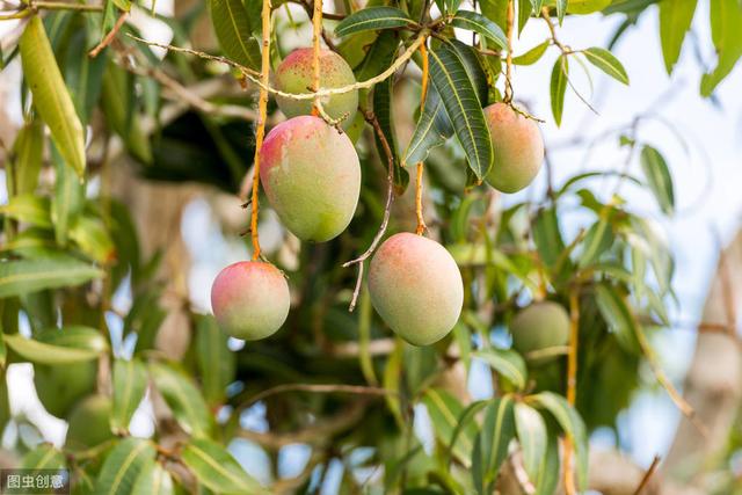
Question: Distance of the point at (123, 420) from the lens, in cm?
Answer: Looks like 181.6 centimeters.

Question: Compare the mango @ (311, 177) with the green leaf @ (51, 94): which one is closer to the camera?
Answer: The mango is in front.

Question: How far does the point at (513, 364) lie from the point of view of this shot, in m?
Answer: Its depth is about 1.840 meters.

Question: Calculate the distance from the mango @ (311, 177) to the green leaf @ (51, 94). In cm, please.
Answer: 48.9 centimeters

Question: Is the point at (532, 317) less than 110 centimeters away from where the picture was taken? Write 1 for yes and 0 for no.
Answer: 0

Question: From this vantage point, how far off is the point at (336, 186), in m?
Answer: 1.189 meters or so.

